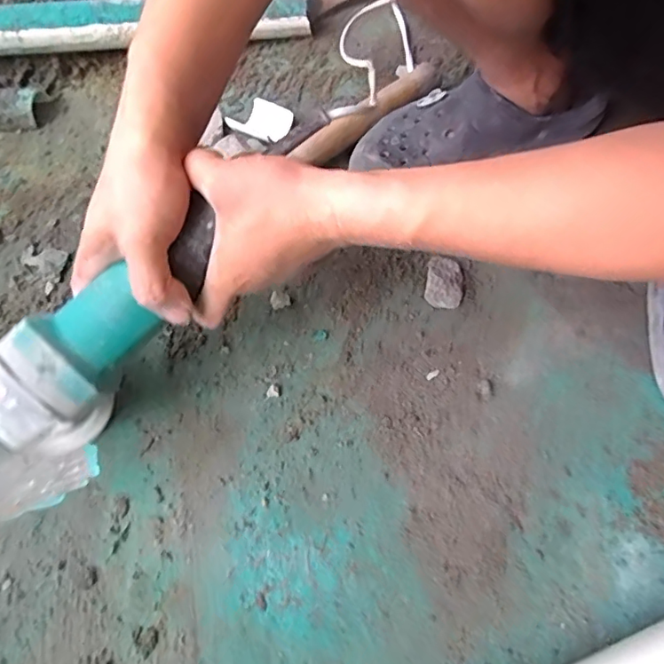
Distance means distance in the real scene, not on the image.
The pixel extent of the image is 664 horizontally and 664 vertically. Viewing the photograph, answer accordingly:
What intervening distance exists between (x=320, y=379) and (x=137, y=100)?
24.2 centimetres

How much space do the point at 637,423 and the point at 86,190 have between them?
553 millimetres

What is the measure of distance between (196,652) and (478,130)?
0.462 m

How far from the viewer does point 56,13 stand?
60.3cm

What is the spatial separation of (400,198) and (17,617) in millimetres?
373

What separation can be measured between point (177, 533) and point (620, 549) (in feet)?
1.018

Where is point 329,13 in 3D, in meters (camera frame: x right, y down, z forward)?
(-0.003, -0.402, 0.680)

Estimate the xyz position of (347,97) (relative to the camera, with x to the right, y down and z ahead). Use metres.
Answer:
(0.018, -0.265, 0.609)

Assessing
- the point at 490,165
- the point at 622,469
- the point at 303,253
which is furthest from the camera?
the point at 622,469

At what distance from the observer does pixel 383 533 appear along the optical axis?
0.382 metres

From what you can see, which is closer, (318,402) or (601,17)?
(601,17)

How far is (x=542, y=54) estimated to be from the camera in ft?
1.401

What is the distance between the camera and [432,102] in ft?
1.699

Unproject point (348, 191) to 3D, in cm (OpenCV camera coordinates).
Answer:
(0.9, -8.0, 30.7)

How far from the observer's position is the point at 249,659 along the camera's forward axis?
1.141ft

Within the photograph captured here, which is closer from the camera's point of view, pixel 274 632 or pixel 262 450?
pixel 274 632

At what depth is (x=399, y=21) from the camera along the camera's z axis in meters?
0.651

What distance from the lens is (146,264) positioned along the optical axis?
0.317m

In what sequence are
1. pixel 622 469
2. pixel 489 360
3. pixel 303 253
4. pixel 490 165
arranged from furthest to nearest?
pixel 489 360
pixel 622 469
pixel 303 253
pixel 490 165

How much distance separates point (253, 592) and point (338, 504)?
0.082 meters

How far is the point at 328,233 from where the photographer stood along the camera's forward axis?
1.045ft

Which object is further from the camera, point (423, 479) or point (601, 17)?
point (423, 479)

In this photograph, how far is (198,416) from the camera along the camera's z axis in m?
0.433
